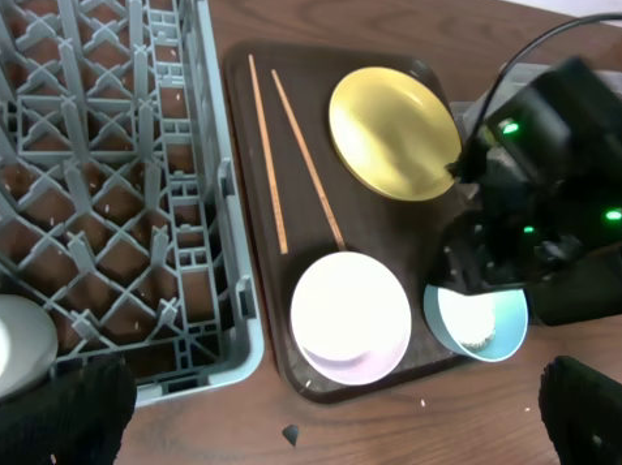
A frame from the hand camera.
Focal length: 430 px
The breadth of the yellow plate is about 18.6cm.
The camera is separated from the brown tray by 49.2cm.
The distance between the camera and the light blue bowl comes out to 46.2cm.
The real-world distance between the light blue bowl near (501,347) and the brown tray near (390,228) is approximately 17.8cm.
